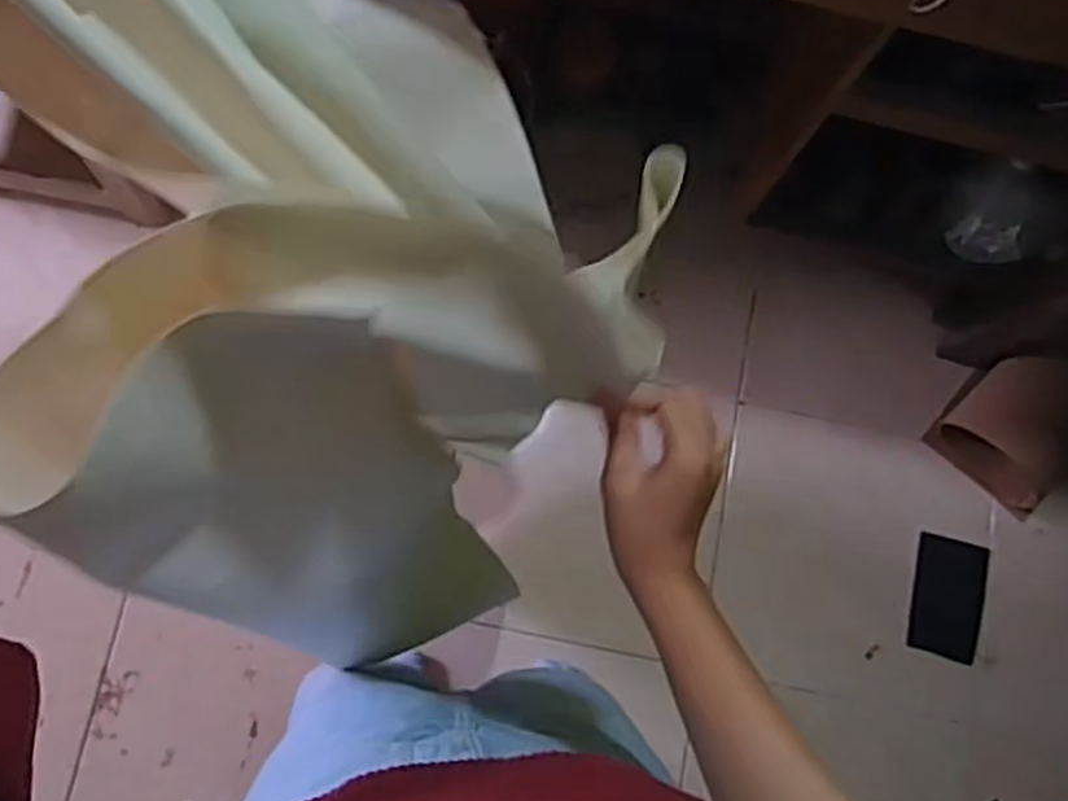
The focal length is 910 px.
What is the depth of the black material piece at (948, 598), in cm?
131.1
